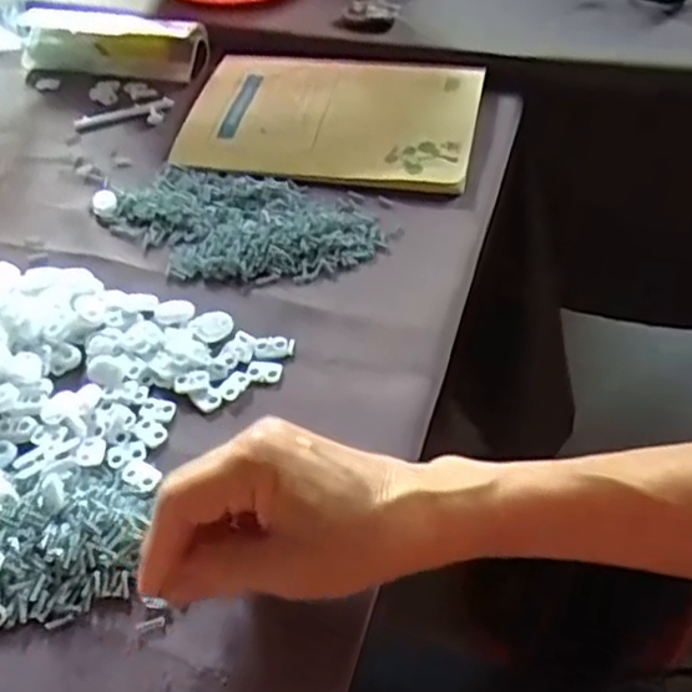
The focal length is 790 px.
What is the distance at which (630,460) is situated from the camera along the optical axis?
0.328 metres

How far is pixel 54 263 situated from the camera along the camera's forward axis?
0.501 meters

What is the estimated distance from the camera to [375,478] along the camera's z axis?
0.988ft

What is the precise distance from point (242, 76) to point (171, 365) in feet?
0.967

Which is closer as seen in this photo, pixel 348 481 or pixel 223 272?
pixel 348 481

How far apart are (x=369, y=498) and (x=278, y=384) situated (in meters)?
0.144

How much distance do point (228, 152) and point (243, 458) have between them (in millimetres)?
343

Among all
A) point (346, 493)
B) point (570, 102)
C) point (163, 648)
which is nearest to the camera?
point (346, 493)

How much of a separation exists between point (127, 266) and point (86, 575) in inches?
8.45

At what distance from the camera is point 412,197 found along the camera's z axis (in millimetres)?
526

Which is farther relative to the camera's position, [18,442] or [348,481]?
[18,442]

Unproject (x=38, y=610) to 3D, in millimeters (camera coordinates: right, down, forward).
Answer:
(-132, 114, 336)

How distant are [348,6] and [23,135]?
0.932 feet

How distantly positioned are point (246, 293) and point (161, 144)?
0.187 meters

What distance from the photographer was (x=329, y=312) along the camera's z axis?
0.454m

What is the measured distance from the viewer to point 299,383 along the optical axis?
0.425 metres

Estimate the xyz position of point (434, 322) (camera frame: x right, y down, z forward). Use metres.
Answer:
(0.049, -0.013, 0.440)

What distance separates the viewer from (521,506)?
305mm

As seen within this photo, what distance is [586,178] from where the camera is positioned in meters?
0.678

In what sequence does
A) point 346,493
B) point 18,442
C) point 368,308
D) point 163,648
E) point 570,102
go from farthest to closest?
point 570,102
point 368,308
point 18,442
point 163,648
point 346,493

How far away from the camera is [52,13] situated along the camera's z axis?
66.5cm

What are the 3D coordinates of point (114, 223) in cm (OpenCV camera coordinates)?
(-15.4, -8.1, 52.6)
